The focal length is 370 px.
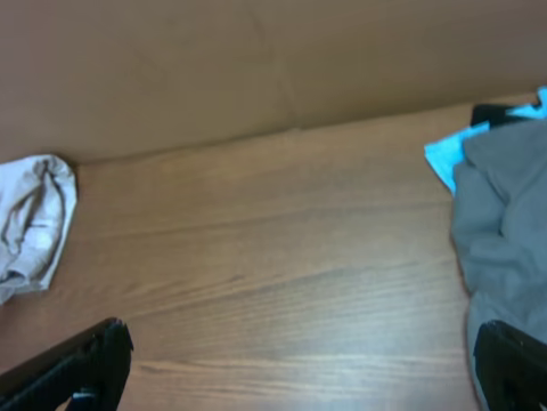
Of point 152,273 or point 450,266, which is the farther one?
point 152,273

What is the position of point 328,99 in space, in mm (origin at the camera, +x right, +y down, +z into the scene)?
(93, -175, 608)

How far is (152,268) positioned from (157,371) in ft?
0.529

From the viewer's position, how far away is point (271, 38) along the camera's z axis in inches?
19.64

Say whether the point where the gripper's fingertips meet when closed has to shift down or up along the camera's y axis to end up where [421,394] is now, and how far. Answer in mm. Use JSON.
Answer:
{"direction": "down", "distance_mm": 200}

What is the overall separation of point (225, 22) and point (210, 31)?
0.082 feet

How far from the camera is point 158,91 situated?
589mm

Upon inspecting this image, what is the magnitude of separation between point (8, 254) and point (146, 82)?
393mm

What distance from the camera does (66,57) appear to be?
52.4 centimetres

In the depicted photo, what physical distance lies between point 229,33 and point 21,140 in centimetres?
46.3

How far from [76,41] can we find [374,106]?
0.449m

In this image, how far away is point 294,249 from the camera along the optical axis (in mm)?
572

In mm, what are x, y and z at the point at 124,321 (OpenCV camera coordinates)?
(-236, 185, 608)

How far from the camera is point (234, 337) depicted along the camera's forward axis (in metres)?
0.545

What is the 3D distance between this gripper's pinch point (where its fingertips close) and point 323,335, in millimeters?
442

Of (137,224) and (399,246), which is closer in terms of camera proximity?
(399,246)

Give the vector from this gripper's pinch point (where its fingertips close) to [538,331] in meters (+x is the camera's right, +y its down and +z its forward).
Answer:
(0.292, 0.108, 0.297)

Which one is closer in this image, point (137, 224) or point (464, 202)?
point (464, 202)

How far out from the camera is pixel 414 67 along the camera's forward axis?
54.3cm

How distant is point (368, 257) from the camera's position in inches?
20.96

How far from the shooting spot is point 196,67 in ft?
1.783

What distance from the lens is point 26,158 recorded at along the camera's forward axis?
0.712 m

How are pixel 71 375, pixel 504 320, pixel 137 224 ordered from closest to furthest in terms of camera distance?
pixel 71 375
pixel 504 320
pixel 137 224

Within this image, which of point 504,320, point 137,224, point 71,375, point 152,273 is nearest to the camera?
point 71,375

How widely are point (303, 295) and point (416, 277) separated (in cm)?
16.2

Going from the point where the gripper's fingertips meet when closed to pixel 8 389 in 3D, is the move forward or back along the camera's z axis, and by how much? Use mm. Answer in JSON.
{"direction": "back", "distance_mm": 32}

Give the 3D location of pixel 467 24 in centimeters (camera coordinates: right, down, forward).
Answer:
(26.2, -24.4, 47.5)
